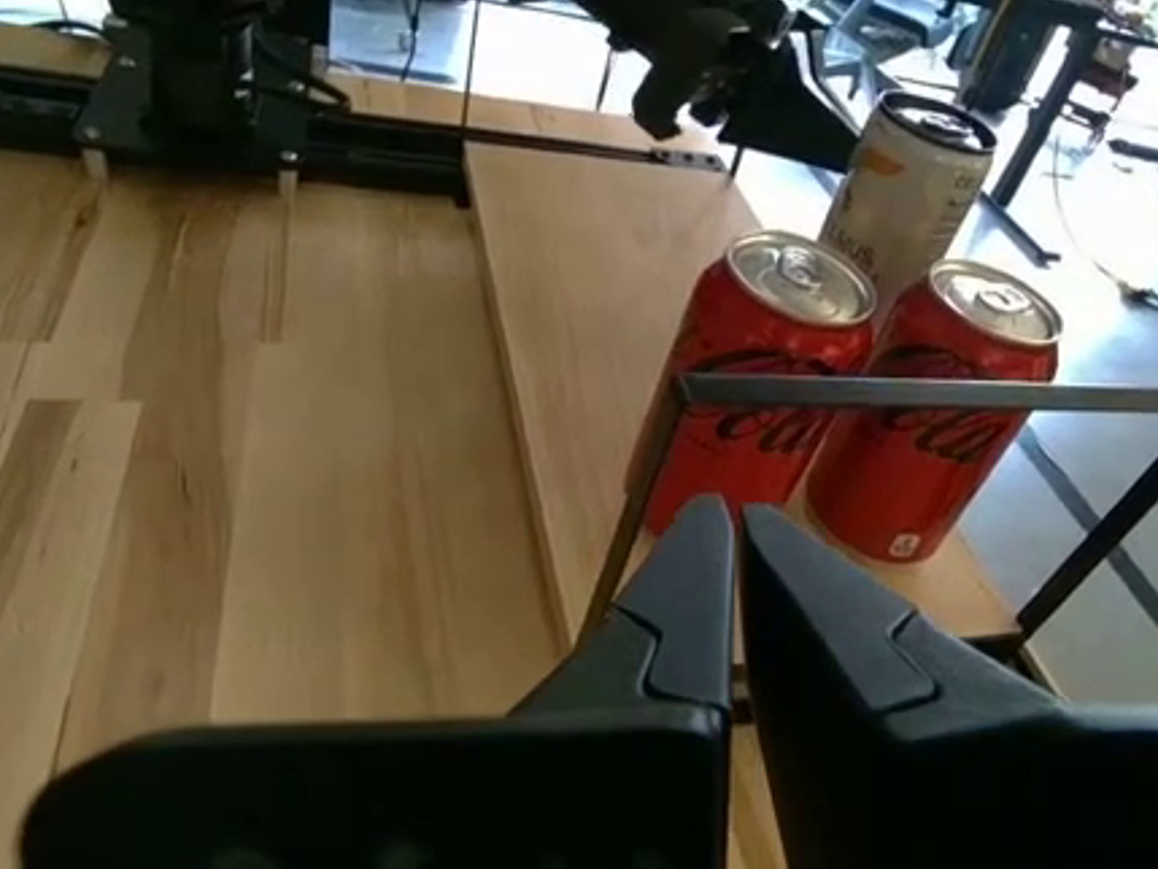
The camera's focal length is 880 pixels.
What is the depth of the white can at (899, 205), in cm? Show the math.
Real size ≈ 5.2 cm
Edge pixels: (845, 178), (956, 234)
Apparent size = √((956 - 845)² + (234 - 178)²) = 124 px
Distance from the camera = focal length · real size / apparent size = 880 · 5.2 / 124 = 36.9 cm
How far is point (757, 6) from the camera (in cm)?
39.4
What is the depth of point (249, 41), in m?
0.529
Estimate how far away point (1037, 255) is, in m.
3.056
